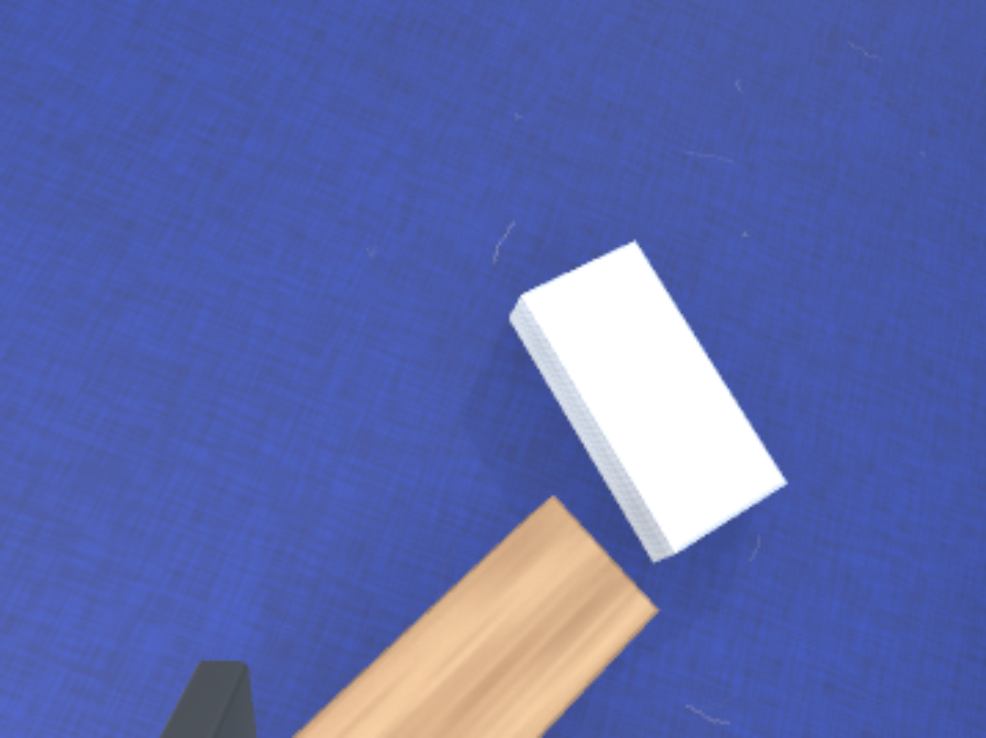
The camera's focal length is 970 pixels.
Which is closer, the block at 447,709 or the block at 645,400, to the gripper fingertips? Tell me briefly. The closer one is the block at 447,709.
How far must the jaws travel forward to reach the level of point 973,158? A rough figure will do. Tell me briefly. Still 28 centimeters.
What forward distance along the gripper's pointing direction separates the fingertips from point 968,403? A rough figure will do. Tell me briefly. 22 centimeters more.
How much should the hand move in the plane normal to the approach direction to point right at point 973,158? A rough figure will do. Tell me briefly. Move the gripper 15 centimeters right and 2 centimeters up.
Relative to my fingertips, how far to the side is point 968,403? A rough figure will do. Tell me briefly. Around 13 centimeters right.
